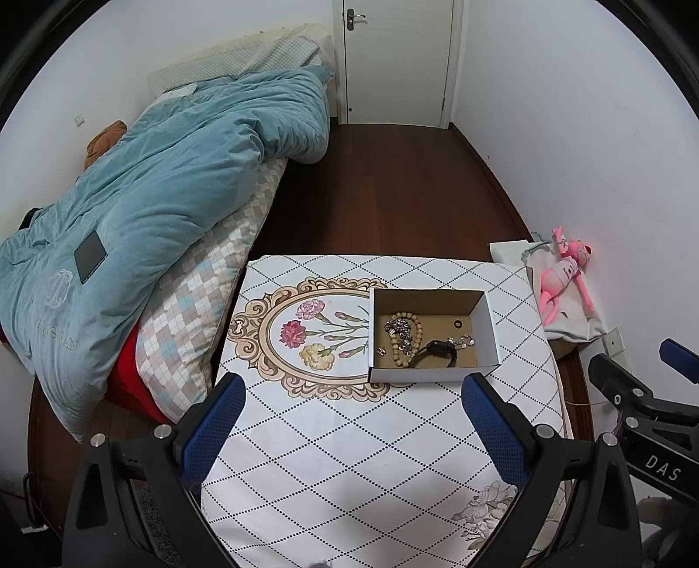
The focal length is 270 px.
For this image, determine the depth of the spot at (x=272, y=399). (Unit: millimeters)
362

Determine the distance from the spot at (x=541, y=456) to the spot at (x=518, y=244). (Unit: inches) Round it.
38

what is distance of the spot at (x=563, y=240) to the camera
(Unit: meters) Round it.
0.73

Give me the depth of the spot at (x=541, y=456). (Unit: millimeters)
52

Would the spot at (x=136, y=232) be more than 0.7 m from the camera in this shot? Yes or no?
no

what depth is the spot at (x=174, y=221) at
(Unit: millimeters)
390

